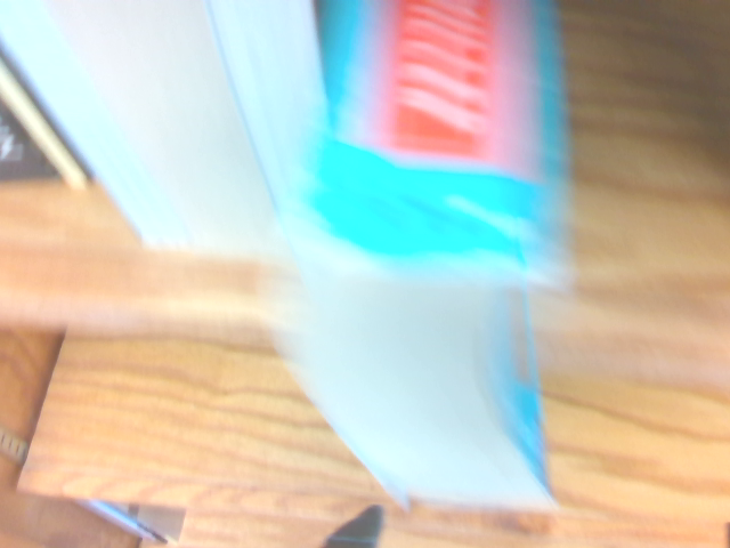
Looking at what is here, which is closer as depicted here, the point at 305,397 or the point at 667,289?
the point at 667,289

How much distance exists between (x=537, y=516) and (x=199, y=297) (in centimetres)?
39.7

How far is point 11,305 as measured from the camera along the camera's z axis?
209mm

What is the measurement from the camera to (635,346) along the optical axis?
209 mm

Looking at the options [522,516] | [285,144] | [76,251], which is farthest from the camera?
[522,516]

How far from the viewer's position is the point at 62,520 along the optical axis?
0.622 metres

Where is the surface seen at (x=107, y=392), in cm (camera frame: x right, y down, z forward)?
(-20.5, 9.9, 55.2)

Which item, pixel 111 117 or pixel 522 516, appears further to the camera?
pixel 522 516

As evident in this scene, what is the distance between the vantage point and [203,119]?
0.504 feet

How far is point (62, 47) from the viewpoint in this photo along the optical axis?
14.0 cm

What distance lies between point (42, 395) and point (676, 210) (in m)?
0.494

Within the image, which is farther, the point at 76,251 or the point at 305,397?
the point at 305,397

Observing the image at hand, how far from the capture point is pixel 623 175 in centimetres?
23.5

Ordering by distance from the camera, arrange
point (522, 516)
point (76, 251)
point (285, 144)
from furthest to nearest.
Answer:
point (522, 516), point (76, 251), point (285, 144)

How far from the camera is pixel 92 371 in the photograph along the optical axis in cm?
55.9

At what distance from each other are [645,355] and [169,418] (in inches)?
16.54

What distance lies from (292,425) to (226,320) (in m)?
0.355

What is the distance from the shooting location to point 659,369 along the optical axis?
0.213 metres

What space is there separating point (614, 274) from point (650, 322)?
0.018 m

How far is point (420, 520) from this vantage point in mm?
514

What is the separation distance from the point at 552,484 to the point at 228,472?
9.66 inches

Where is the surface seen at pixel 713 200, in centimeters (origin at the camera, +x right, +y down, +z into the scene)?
(11.5, -2.2, 23.2)

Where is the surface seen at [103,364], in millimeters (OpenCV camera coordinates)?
(-213, 79, 563)
